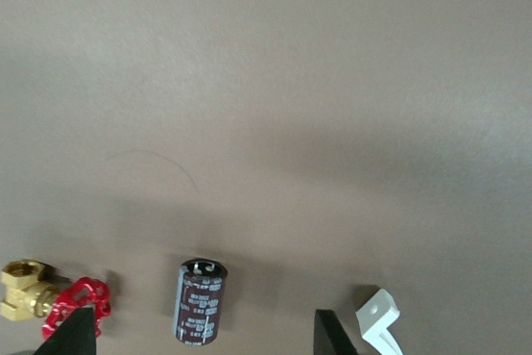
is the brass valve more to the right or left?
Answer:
left
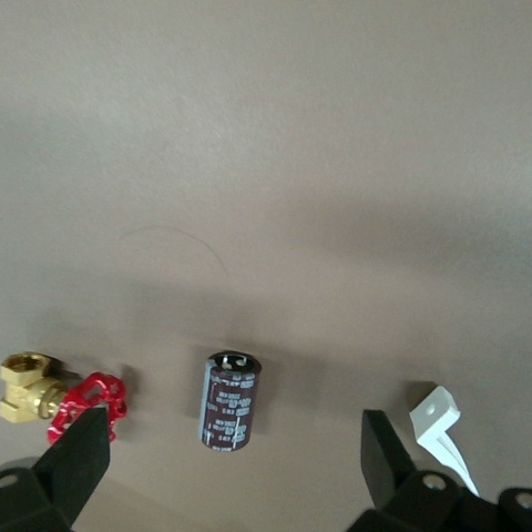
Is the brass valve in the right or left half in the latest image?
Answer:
left
